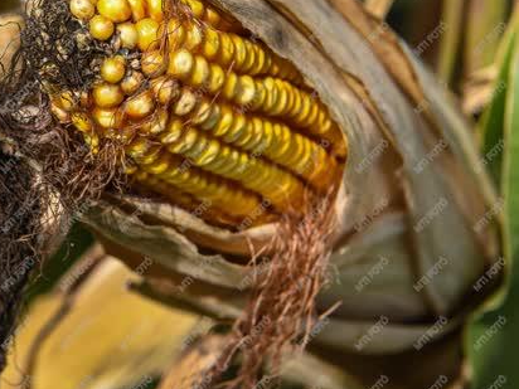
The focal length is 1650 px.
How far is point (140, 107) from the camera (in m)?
0.385
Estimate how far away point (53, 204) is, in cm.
41.1
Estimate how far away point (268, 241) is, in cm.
44.6
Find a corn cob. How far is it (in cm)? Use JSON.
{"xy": [200, 105], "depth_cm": 39.5}
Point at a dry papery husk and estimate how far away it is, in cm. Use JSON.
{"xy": [323, 261], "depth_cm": 44.6}
